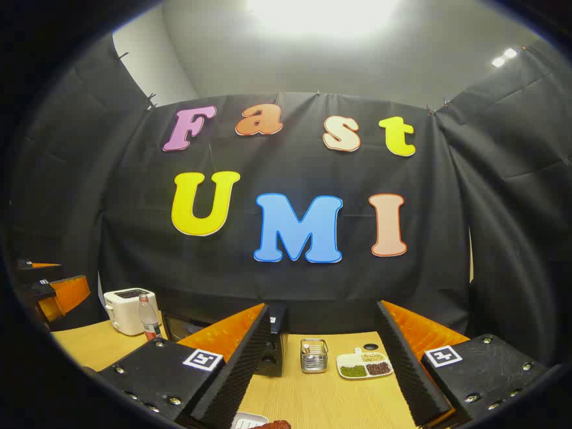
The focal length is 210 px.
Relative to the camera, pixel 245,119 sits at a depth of 94 cm.
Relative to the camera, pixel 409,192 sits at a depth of 79 cm.
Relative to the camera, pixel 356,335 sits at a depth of 64 cm.
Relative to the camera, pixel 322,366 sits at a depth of 42 cm.
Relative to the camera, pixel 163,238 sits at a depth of 85 cm.
